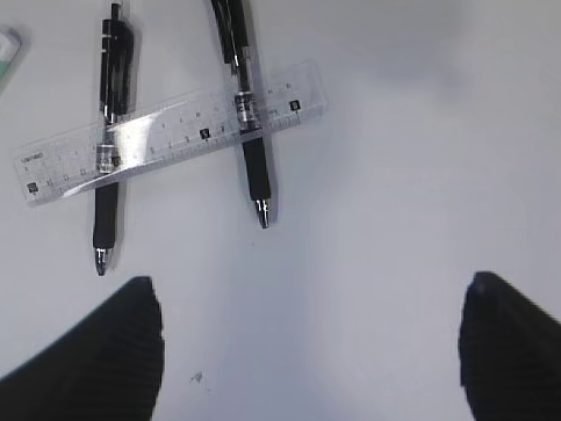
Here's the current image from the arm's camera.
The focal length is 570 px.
- Depth to the ruler at pixel column 171, row 130, please. In centimetres, please.
- approximately 30.5 cm
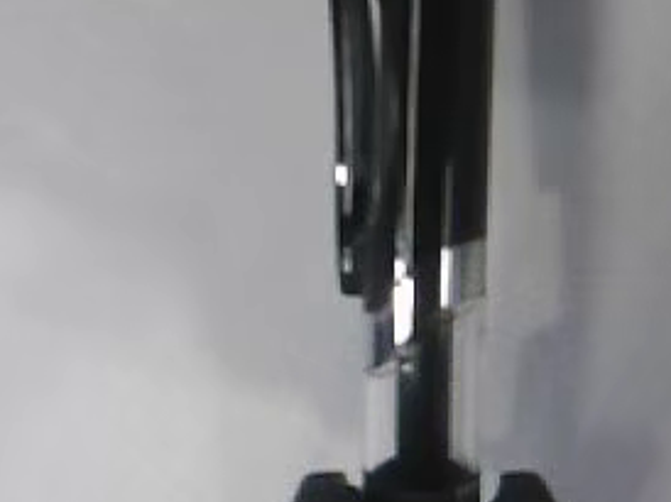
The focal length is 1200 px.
- Depth to the black click pen at pixel column 419, row 108, please. In centimetres, please.
- approximately 10.0 cm
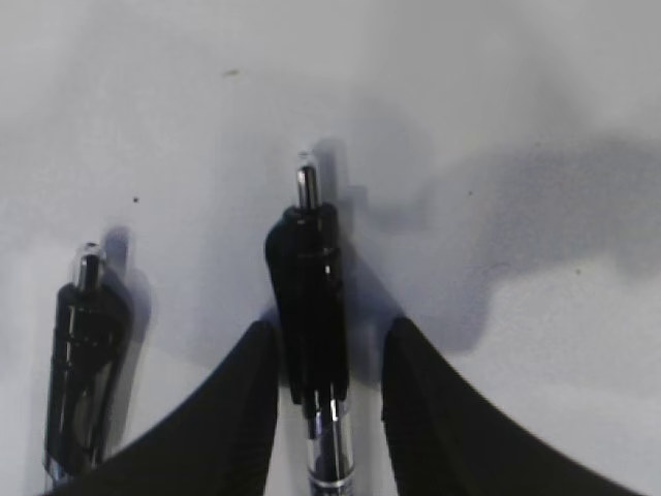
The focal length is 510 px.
- Depth to pixel column 168, row 168, please. In centimetres, please.
- approximately 10.8 cm
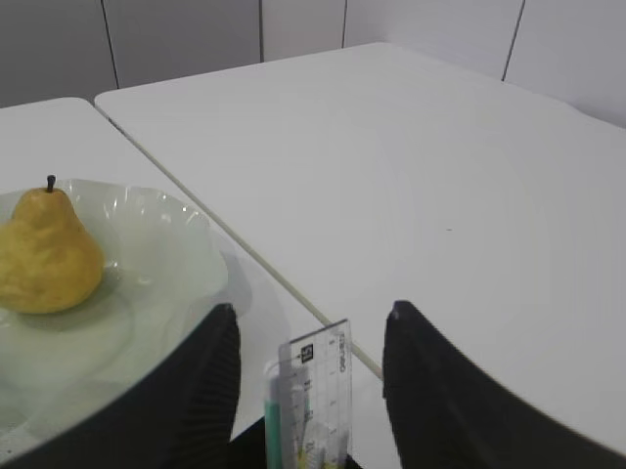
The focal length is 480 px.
- Depth to the green knife at pixel column 276, row 421, please. In centimetres, please.
- approximately 15.3 cm
